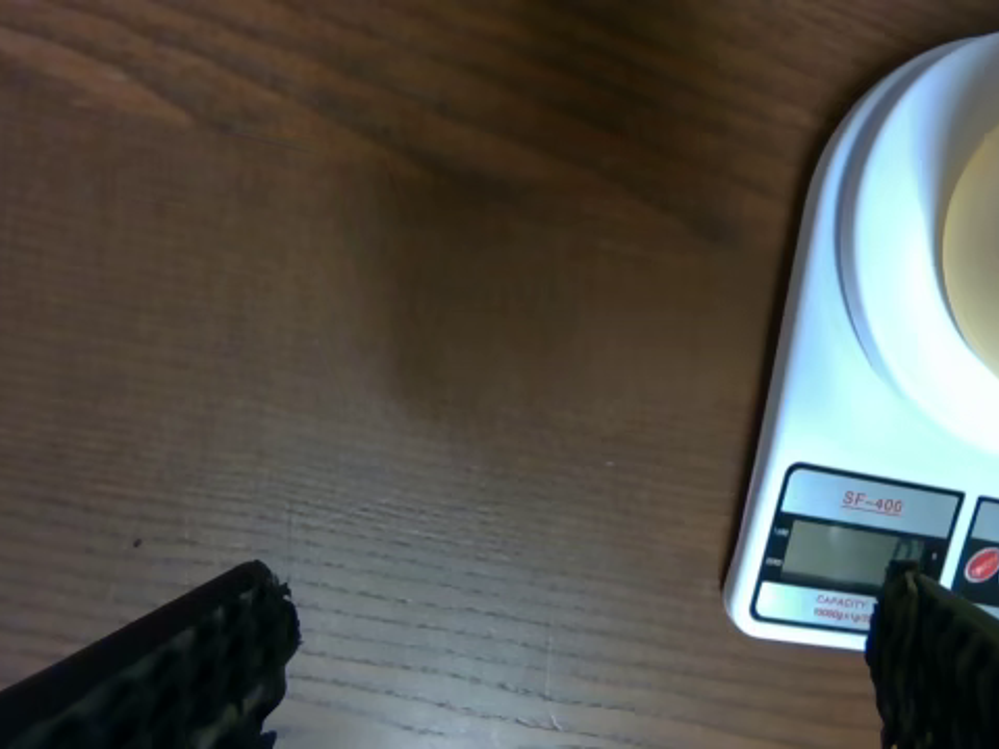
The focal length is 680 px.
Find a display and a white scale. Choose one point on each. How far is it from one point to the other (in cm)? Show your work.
Display: pixel (837, 552), depth ≈ 22.8 cm
White scale: pixel (920, 469), depth ≈ 22.9 cm
Gap in the image plane ≈ 4.0 cm
Depth gap = 22.9 − 22.8 = 0.1 cm
Distance = √(gap in the image plane² + depth gap²) = √(4.0² + 0.1²) = 4.0 cm
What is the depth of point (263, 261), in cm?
21.1
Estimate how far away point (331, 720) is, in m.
0.216
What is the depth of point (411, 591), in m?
0.220
